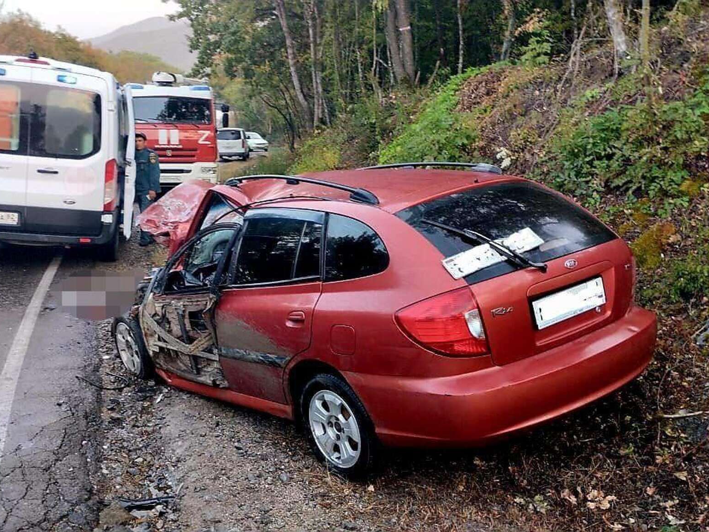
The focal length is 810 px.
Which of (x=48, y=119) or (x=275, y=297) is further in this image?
(x=48, y=119)

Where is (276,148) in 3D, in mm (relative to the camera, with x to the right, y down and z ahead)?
(-3800, -5761, 39312)

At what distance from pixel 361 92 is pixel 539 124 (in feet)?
28.9

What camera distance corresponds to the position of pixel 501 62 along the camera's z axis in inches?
472

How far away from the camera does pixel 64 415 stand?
5676mm

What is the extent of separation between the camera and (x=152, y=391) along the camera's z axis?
6265mm

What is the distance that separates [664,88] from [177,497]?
614 cm

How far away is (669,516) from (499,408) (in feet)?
3.16

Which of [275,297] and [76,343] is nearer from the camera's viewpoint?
[275,297]

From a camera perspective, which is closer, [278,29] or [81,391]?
[81,391]

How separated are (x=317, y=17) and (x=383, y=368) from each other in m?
19.9

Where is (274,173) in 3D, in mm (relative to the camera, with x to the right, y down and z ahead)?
(-2007, -2326, 20169)

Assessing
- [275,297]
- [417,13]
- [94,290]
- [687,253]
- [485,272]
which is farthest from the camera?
[417,13]

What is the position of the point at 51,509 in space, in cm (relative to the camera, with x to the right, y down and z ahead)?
(-167, 134, 439)

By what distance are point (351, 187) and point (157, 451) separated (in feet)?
6.95

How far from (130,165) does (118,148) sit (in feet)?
4.11

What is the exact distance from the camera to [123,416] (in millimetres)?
5797

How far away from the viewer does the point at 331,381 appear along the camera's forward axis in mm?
4369

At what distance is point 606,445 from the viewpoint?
14.7ft

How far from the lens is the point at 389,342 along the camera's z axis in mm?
3966

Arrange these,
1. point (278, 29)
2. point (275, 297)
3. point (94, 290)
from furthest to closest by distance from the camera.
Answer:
point (278, 29), point (94, 290), point (275, 297)

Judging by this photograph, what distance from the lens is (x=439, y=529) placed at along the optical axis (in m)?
3.97

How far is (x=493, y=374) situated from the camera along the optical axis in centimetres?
388
